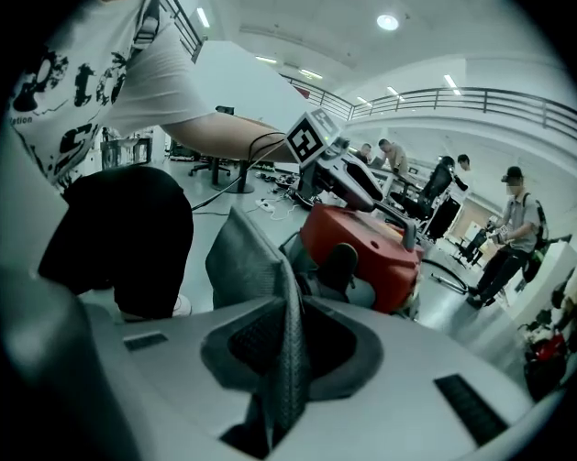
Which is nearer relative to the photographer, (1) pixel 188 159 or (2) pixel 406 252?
(2) pixel 406 252

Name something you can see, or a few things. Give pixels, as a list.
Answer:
- dust bag (238, 257)

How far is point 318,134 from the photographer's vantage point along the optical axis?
0.174 m

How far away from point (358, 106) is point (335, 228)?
769.0cm

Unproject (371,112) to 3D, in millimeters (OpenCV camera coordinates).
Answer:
(3249, -4673, 3876)

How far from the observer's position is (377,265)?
140 millimetres

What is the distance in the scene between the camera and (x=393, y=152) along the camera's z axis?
2.063m

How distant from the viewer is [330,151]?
0.200 m

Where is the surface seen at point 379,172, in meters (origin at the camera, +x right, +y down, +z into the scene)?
(1.301, -0.831, 1.673)

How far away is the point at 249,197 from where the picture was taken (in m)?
1.505

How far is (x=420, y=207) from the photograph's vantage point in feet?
4.239

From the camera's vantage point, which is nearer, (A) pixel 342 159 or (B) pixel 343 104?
(A) pixel 342 159

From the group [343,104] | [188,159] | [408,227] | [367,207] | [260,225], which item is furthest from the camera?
[343,104]

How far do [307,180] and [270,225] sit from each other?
33.17 inches

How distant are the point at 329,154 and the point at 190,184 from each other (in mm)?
1866

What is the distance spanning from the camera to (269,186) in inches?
86.30

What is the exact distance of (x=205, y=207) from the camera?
1.047 metres

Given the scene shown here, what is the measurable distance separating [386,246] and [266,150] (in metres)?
0.310
